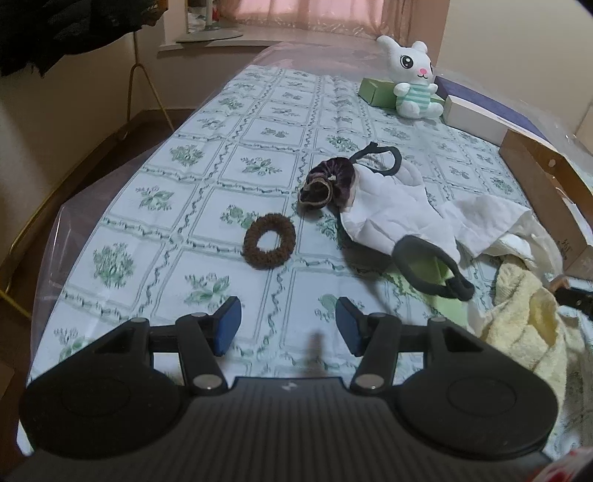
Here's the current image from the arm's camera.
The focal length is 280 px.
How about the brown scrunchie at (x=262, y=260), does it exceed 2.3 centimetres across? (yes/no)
yes

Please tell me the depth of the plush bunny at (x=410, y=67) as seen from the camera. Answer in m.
0.426 metres

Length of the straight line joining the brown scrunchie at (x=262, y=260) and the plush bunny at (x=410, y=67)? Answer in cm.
47.3 centimetres

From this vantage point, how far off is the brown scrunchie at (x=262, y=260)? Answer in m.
0.229 metres

